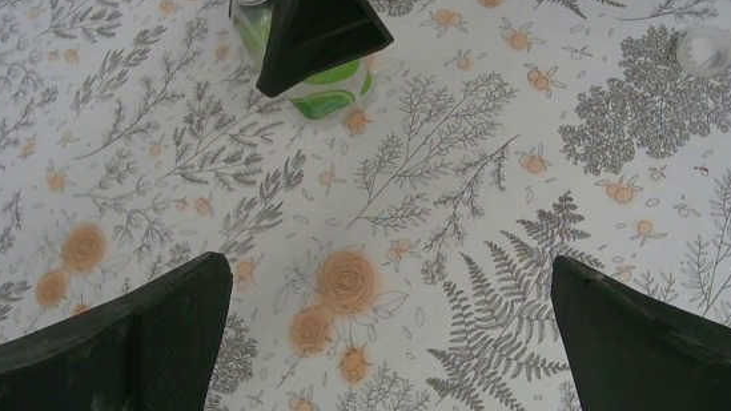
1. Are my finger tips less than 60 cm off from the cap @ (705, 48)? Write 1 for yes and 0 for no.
1
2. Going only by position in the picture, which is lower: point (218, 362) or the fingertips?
point (218, 362)
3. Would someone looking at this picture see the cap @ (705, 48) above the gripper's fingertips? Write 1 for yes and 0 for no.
1
